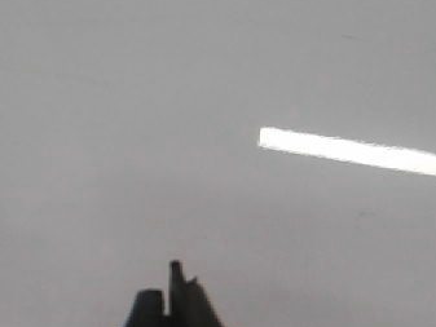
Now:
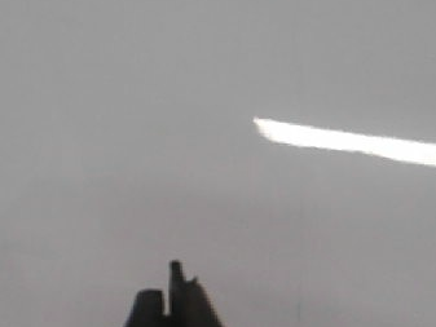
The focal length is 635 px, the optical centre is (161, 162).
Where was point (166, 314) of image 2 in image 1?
on the gripper
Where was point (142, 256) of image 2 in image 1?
hidden
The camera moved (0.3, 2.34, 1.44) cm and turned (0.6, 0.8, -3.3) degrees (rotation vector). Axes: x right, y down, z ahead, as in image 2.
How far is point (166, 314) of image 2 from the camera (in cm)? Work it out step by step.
In image 1: it moves with the camera, so can't triangulate
Depth ~ 10.2 cm
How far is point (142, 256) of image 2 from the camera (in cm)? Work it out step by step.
In image 1: hidden, so can't triangulate
Depth ~ 37.4 cm
